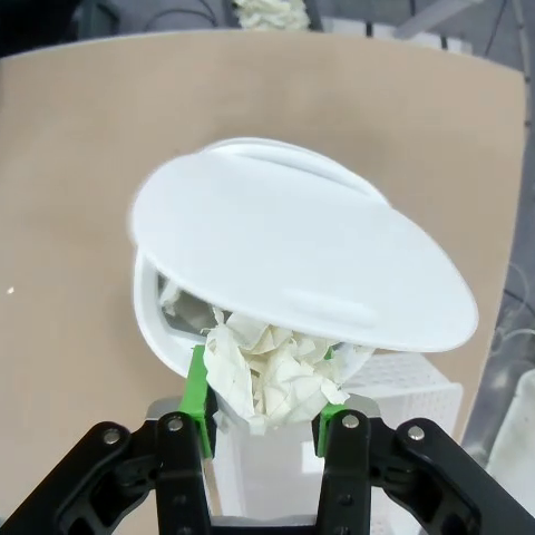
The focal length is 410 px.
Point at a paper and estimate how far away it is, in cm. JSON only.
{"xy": [271, 373], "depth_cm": 12.6}
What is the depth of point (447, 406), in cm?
31.8
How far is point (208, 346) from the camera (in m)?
0.127
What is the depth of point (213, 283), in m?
0.091
